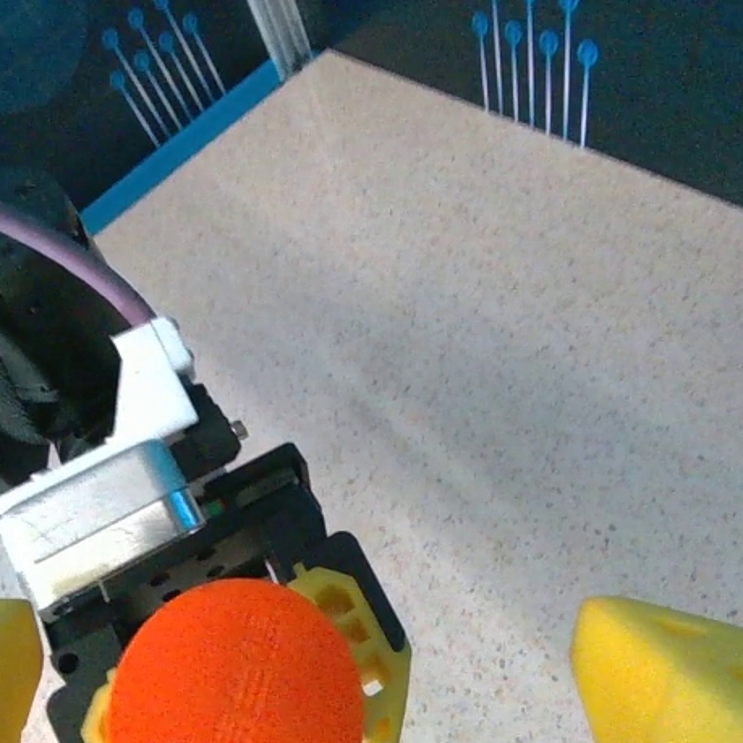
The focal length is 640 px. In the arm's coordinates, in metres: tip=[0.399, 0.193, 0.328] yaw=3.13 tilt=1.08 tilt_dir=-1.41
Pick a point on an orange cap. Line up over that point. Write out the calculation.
Orange cap: pixel (237, 683)
Spot straight below the gripper: (358, 671)
Gap right in the picture ≈ -0.021 m
Gap up in the picture ≈ -0.002 m
Picture right, in the arm's axes = (cos(yaw), sin(yaw)) = (cos(3.13), sin(3.13)) = (-1.000, 0.012)
Picture up, in the arm's axes = (-sin(yaw), cos(yaw)) = (-0.012, -1.000)
Move = gap right × picture right + gap up × picture up = -0.021 × (-1.000, 0.012) + (-0.002) × (-0.012, -1.000) = (0.021, 0.002) m
Target = tip + move = (0.399, 0.193) + (0.021, 0.002) = (0.420, 0.195) m
Distance to move = √(0.021² + 0.002²) = 0.021 m
Lined up to begin with (within 0.02 m)? 0.021 ≥ 0.02, so no
